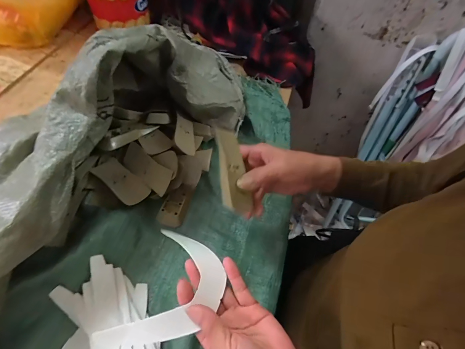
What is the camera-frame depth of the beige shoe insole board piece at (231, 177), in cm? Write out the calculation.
Edge pixels: (230, 131), (238, 213)
True span parallel to the image plane ≈ 9.9 cm
Span in pixels = √((238 − 230)² + (213 − 131)²) = 82 px
Focal length ≈ 250 px
Distance from the camera = focal length × true span ÷ span in pixels = 250 × 9.9 ÷ 82 = 30.2 cm
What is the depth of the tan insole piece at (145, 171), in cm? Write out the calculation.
Edge pixels: (125, 152), (168, 186)
True span parallel to the image plane ≈ 8.9 cm
Span in pixels = √((168 − 125)² + (186 − 152)²) = 55 px
Distance from the camera = focal length × true span ÷ span in pixels = 250 × 8.9 ÷ 55 = 40.5 cm
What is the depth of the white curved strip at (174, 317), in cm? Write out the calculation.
Edge pixels: (175, 232), (98, 348)
True span parallel to the image plane ≈ 15.9 cm
Span in pixels = √((175 − 98)² + (348 − 232)²) = 139 px
Distance from the camera = focal length × true span ÷ span in pixels = 250 × 15.9 ÷ 139 = 28.6 cm
